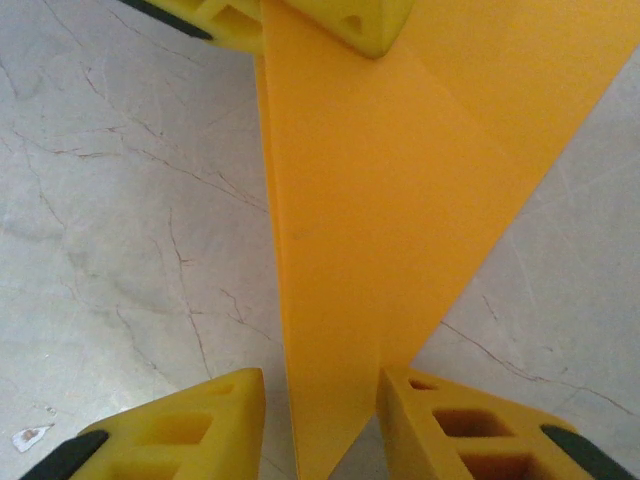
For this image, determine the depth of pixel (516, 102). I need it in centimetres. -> 10.4 cm
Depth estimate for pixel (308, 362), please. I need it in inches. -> 3.6 in
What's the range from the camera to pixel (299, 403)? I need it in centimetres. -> 9.2 cm
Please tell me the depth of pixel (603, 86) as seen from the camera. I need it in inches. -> 4.2 in
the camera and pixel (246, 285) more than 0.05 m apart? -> yes
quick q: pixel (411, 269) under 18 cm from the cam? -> yes
